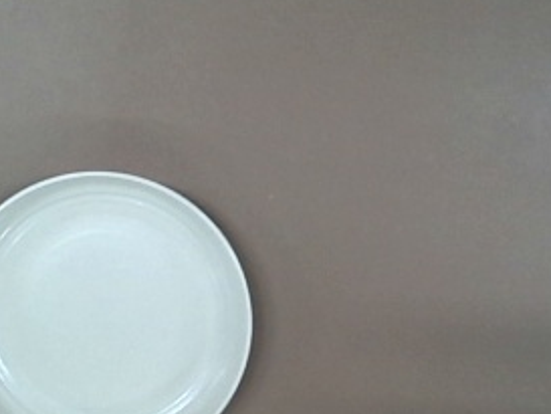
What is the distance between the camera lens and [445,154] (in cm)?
53.3

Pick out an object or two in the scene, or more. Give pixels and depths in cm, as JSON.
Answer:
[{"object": "beige plate", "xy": [99, 322], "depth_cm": 52.3}]

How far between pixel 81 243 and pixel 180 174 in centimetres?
8.1

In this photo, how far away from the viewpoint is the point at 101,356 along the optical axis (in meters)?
0.525

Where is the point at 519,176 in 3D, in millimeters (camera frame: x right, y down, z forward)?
(165, -20, 536)

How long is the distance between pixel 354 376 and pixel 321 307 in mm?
53

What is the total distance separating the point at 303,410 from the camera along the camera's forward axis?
1.770 ft

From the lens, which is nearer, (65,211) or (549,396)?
(65,211)

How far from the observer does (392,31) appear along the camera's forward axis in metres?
0.525

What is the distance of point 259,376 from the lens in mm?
536

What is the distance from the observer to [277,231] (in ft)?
1.740

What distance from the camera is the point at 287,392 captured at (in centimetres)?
53.8

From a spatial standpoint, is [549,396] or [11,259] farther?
[549,396]

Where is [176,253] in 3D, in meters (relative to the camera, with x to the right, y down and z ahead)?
(-0.067, 0.031, 0.521)

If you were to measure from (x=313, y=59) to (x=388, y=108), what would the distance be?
2.34 inches

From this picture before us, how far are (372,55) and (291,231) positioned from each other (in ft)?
0.422

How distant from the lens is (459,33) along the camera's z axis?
528mm
